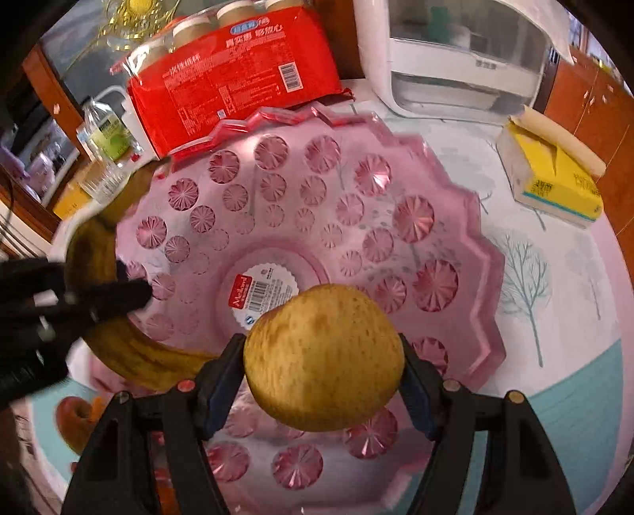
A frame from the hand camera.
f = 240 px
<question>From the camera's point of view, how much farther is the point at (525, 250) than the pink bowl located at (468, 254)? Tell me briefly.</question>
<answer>About 55 millimetres further away.</answer>
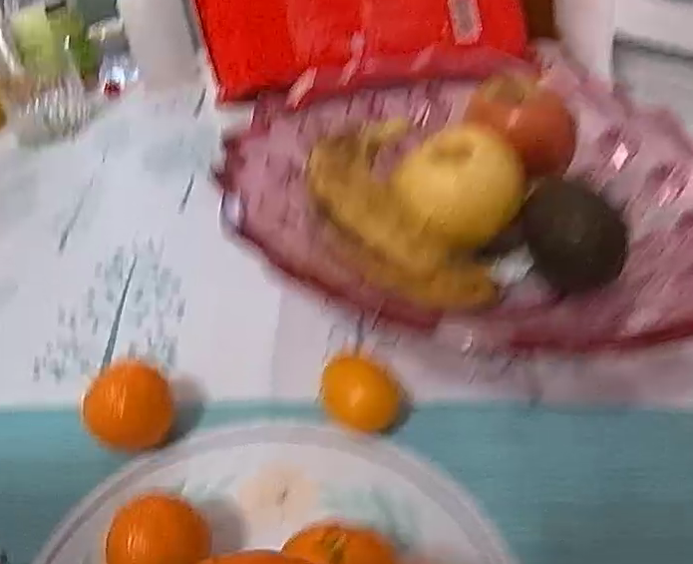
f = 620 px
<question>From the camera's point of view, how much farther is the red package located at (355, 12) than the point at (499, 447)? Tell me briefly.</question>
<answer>About 237 millimetres further away.</answer>
